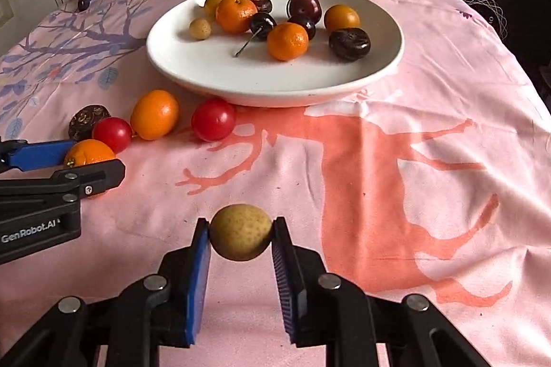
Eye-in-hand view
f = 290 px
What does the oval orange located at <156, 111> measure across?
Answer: 1.6 inches.
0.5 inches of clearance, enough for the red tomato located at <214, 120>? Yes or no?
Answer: No.
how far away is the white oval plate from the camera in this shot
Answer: 9.8 inches.
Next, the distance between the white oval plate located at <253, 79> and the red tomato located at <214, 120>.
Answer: 2.8 inches.
